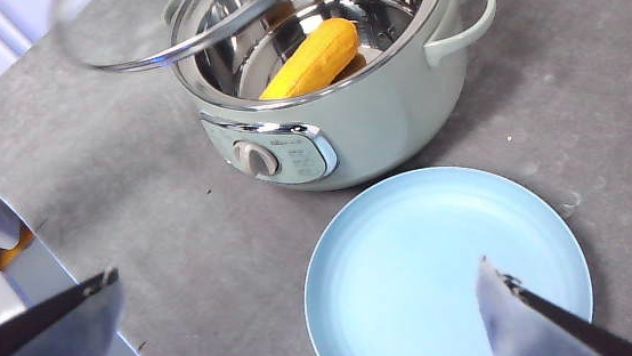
> lateral/vertical alignment correction for the corn at 313,61
No need to be exact.
Right by 0.01 metres; up by 0.01 metres
> Along the approach direction, how far is the corn at 313,61 past the fingertips? No need to be exact.
0.34 metres
